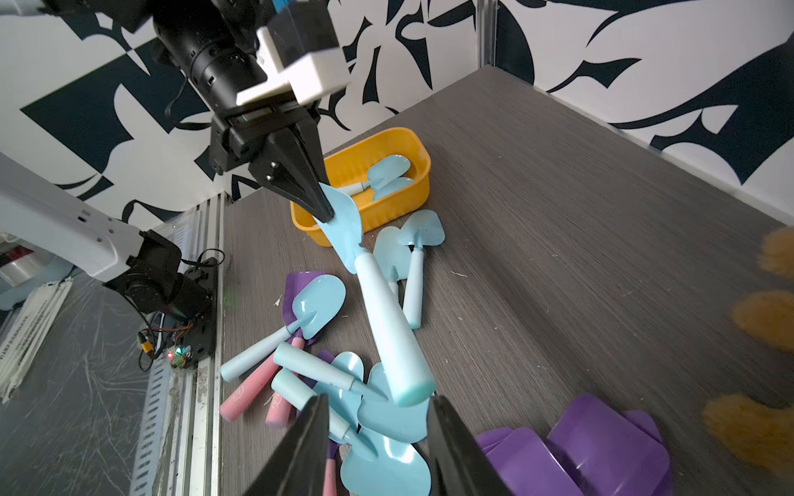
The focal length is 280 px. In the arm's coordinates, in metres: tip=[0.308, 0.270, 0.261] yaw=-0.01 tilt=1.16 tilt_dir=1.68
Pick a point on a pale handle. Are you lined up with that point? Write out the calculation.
Pale handle: at (409, 376)
Going straight down, the gripper lands at: (451, 464)
Gap right in the image ~ 0.003 m
Gap up in the image ~ 0.019 m
Image right, in the arm's axes = (cos(yaw), sin(yaw)) = (cos(-0.01), sin(-0.01)) = (1.000, -0.010)
Image up, in the arm's axes = (-sin(yaw), cos(yaw)) = (0.010, 1.000)
Move = gap right * image right + gap up * image up = 0.003 * (1.000, -0.010) + 0.019 * (0.010, 1.000) = (0.003, 0.019) m
Target = tip + move = (0.308, 0.270) + (0.003, 0.019) = (0.311, 0.289) m
Length of the move = sqrt(0.003**2 + 0.019**2) = 0.019 m
Lined up (within 0.02 m)? 0.019 < 0.02, so yes
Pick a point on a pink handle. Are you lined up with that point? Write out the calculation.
Pink handle: at (279, 412)
Going straight down, the gripper lands at: (451, 464)
Gap right in the image ~ -0.189 m
Gap up in the image ~ 0.047 m
Image right, in the arm's axes = (cos(yaw), sin(yaw)) = (cos(-0.01), sin(-0.01)) = (1.000, -0.010)
Image up, in the arm's axes = (-sin(yaw), cos(yaw)) = (0.010, 1.000)
Move = gap right * image right + gap up * image up = -0.189 * (1.000, -0.010) + 0.047 * (0.010, 1.000) = (-0.189, 0.049) m
Target = tip + move = (0.308, 0.270) + (-0.189, 0.049) = (0.119, 0.319) m
Length of the move = sqrt((-0.189)**2 + 0.049**2) = 0.195 m
Lined up (within 0.02 m)? 0.195 >= 0.02, so no
